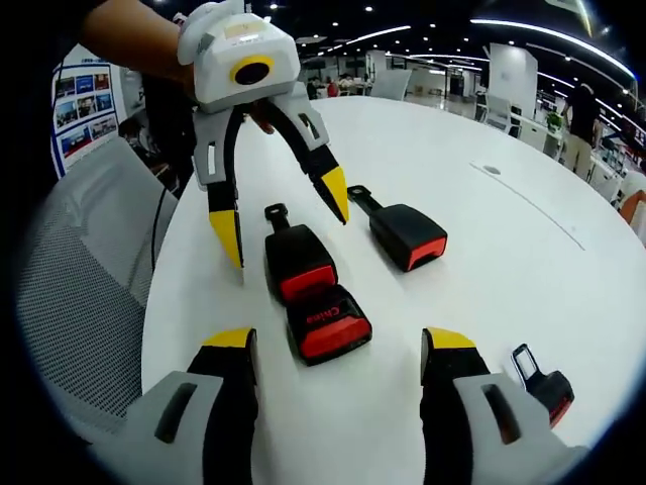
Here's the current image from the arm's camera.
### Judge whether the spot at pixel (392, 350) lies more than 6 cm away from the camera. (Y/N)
Y

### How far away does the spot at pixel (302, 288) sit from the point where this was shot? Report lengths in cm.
15.4

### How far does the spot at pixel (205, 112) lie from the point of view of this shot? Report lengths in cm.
12.4

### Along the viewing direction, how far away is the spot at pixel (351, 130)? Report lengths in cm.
55.2

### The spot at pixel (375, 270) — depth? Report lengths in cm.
18.7

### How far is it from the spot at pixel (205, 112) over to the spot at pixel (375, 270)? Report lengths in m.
0.198

